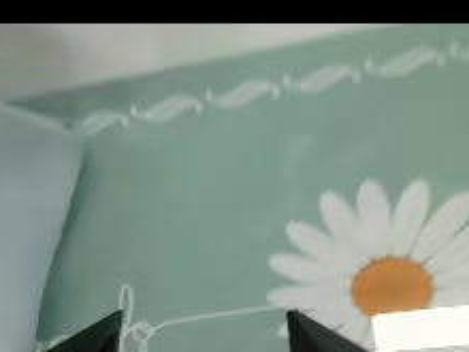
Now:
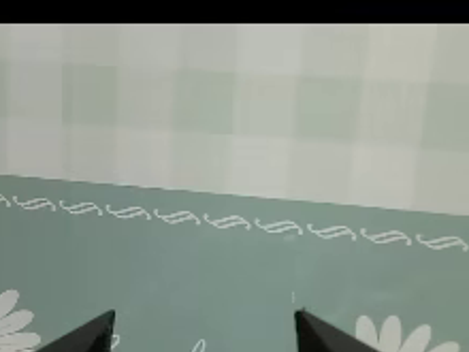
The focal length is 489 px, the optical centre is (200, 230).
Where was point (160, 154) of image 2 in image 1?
out of view
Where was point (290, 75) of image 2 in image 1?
out of view
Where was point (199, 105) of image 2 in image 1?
out of view
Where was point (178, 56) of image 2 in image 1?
out of view
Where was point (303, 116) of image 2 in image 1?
out of view
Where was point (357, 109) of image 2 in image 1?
out of view
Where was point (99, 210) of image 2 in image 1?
out of view
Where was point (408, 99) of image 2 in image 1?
out of view
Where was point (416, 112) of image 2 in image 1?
out of view
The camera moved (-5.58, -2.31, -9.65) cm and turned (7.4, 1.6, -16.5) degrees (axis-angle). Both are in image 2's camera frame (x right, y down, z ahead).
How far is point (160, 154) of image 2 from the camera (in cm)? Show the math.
Match in image 1: out of view, so can't triangulate
Depth by eye ~ 33.5 cm
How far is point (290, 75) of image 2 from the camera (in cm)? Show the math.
Match in image 1: out of view, so can't triangulate
Depth by eye ~ 31.3 cm
